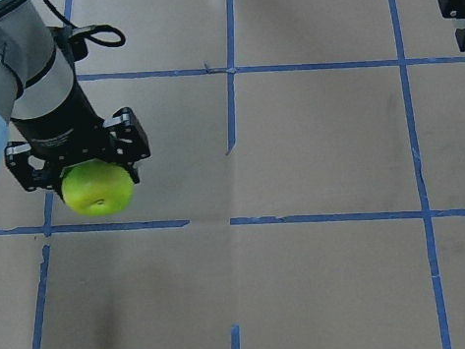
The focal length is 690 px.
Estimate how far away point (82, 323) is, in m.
0.836
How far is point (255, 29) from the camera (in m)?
1.005
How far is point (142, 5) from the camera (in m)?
1.042
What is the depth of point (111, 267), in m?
0.865
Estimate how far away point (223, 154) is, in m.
0.924
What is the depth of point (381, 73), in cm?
96.5
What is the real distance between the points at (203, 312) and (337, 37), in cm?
45.2
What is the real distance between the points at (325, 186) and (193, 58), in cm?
27.5
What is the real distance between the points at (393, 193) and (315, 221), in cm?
11.1
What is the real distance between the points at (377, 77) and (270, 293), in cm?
35.4
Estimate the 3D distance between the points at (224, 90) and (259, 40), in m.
0.099
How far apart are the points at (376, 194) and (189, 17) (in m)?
0.395
